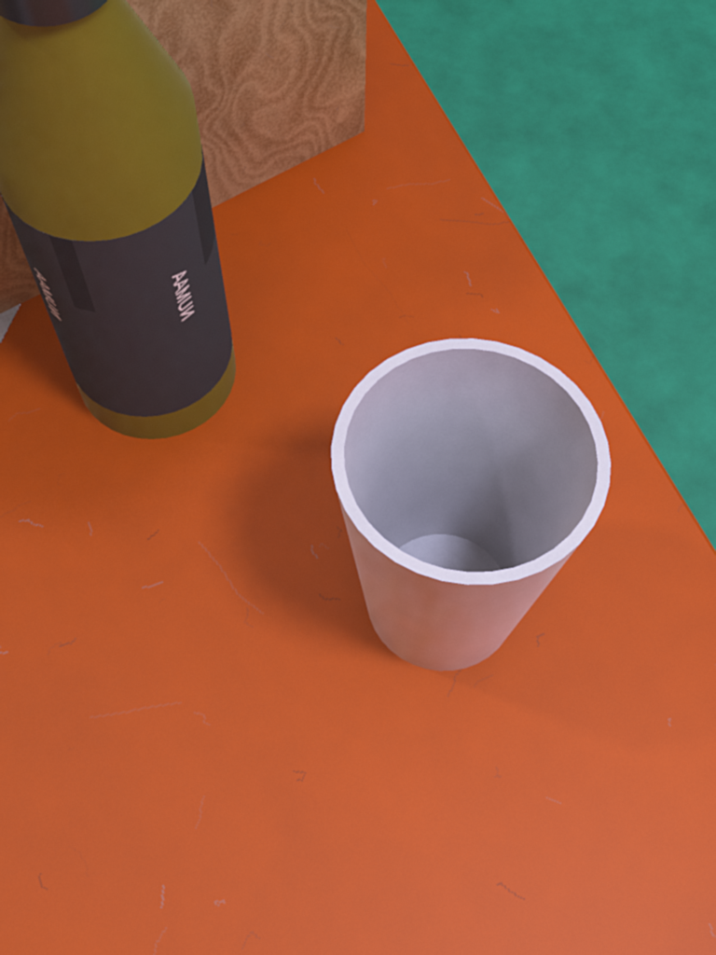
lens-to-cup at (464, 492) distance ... 34.0 cm
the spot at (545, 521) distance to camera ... 31.3 cm
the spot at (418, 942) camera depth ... 31.0 cm
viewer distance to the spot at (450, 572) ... 25.8 cm
